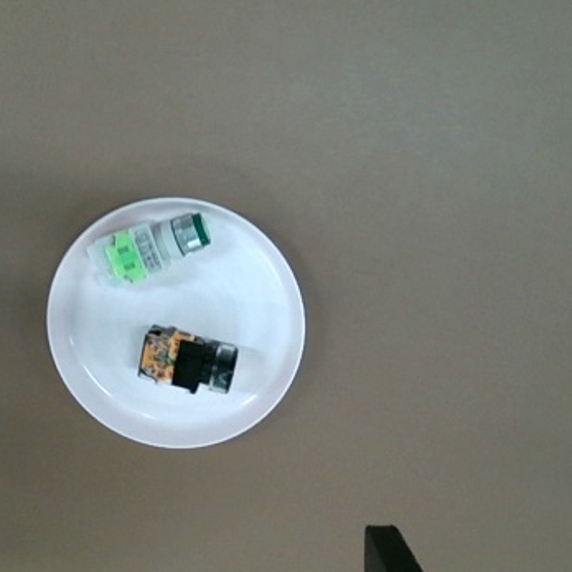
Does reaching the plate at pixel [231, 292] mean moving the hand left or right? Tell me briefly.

Hmm, right.

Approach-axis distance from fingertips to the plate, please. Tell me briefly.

Estimated 11.9 in.

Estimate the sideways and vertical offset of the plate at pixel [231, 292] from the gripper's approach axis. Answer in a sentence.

Go 0.9 in to the right and 1.4 in up.

